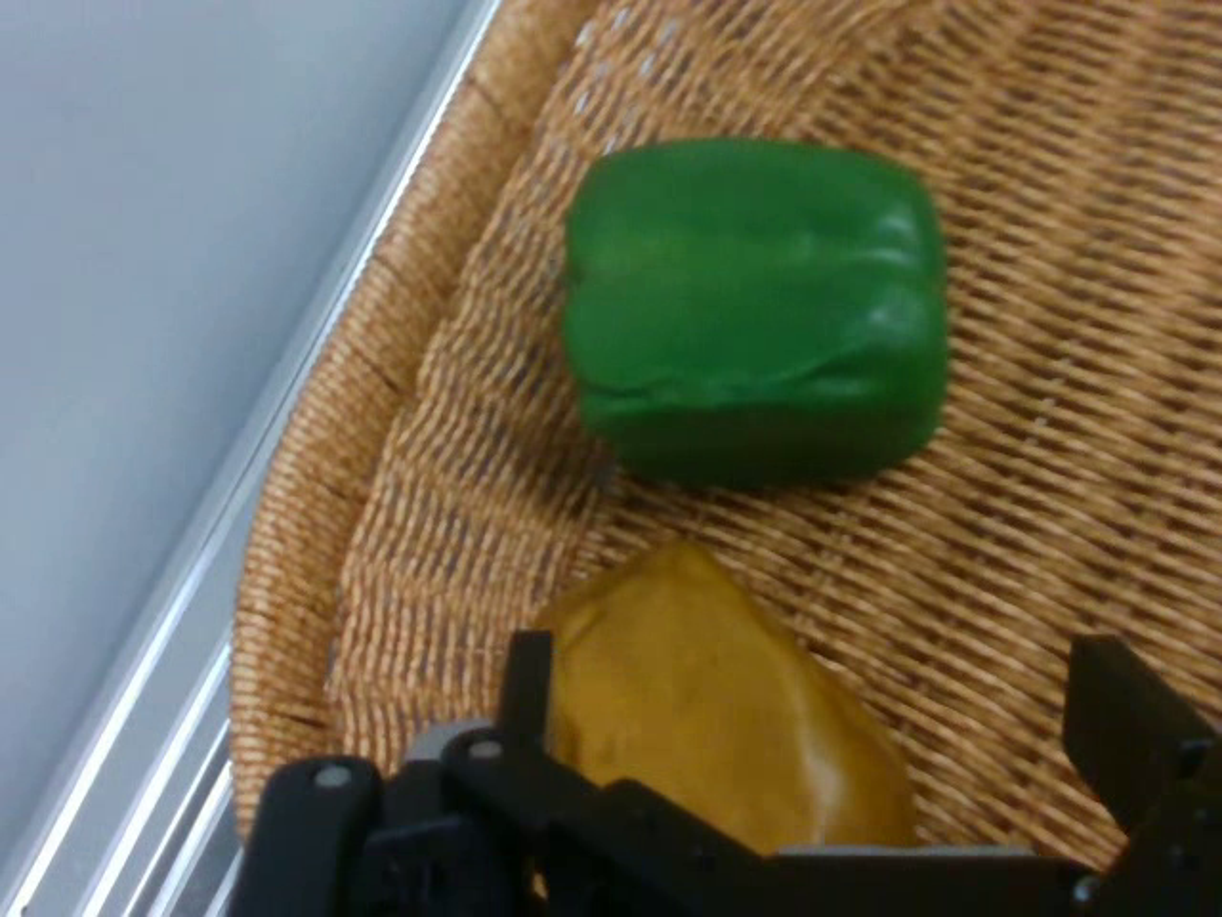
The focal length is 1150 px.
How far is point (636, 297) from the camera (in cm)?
23.9
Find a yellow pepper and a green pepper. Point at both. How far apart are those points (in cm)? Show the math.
Yellow pepper: pixel (716, 717), depth ~ 22.3 cm
Green pepper: pixel (753, 306), depth ~ 22.9 cm
Offset in the image plane ~ 8.1 cm
Depth offset = 22.9 - 22.3 = 0.6 cm
Distance = sqrt(offset in the image plane**2 + depth offset**2) = sqrt(8.1**2 + 0.6**2) = 8.1 cm
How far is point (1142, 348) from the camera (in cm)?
25.6
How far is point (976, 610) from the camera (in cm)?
25.3
